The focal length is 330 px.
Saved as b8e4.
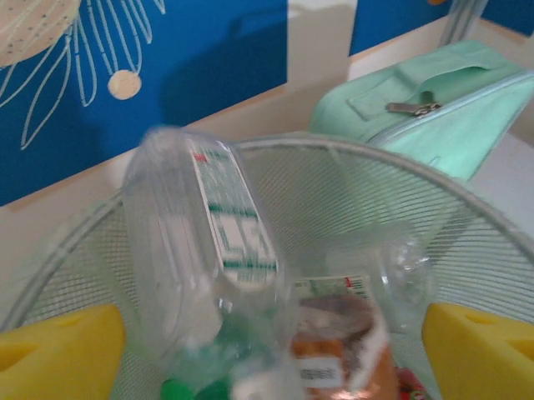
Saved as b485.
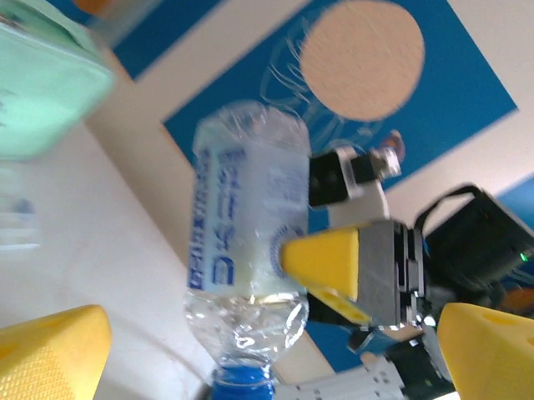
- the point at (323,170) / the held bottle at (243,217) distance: 10.9 centimeters
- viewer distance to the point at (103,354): 9.2 centimeters
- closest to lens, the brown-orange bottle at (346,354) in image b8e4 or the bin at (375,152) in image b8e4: the brown-orange bottle
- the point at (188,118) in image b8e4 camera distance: 45.0 centimeters
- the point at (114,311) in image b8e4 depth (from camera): 9.0 centimeters
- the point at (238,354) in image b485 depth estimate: 16.2 centimeters
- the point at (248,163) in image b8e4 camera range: 22.6 centimeters
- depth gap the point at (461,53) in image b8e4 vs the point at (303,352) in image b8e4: 19.0 centimeters
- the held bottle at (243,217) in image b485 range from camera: 15.9 centimeters
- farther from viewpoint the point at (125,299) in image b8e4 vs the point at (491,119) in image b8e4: the point at (491,119) in image b8e4
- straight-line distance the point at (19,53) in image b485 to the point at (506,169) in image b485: 79.5 centimeters
